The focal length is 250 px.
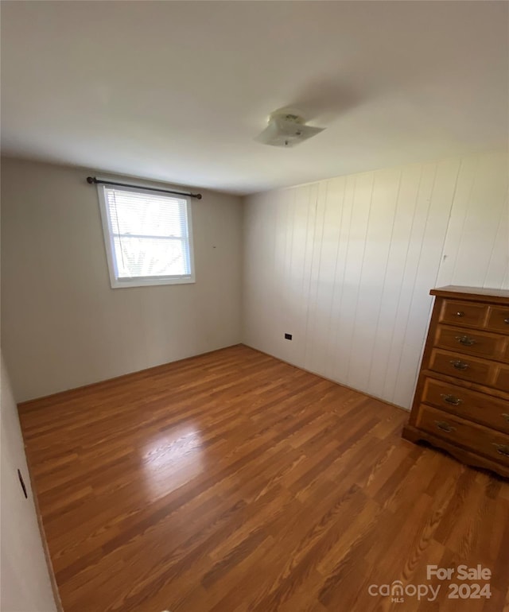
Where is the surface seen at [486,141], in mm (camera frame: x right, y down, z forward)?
(1527, -1087, 1653)

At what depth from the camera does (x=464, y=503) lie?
5.08ft

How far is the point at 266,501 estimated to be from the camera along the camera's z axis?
5.05 feet

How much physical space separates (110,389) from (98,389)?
0.13 m

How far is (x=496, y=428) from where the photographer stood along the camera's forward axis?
168cm

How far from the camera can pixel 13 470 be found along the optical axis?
3.18 ft

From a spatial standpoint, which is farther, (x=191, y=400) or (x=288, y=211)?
(x=288, y=211)

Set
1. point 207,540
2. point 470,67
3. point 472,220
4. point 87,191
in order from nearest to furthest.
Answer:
point 470,67 < point 207,540 < point 472,220 < point 87,191

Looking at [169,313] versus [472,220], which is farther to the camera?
[169,313]

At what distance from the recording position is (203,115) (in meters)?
1.42

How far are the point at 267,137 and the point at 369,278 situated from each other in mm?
1702

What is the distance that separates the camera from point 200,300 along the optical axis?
3.57 meters

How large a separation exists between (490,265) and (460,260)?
19cm

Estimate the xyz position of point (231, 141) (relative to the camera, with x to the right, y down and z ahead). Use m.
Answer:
(-0.16, -1.15, 1.75)

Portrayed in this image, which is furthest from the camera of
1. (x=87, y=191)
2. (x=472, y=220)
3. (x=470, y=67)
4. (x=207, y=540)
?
(x=87, y=191)

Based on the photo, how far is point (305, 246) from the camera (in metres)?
3.04

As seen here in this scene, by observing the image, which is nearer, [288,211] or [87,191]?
[87,191]

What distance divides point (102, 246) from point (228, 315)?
6.32 feet

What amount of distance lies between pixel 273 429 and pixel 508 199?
2.50m

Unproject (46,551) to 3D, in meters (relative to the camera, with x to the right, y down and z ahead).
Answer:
(-1.04, 1.23, 1.25)

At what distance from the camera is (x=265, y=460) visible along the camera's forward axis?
6.05ft

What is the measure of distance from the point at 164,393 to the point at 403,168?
3185 millimetres

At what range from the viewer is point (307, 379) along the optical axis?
10.0 ft
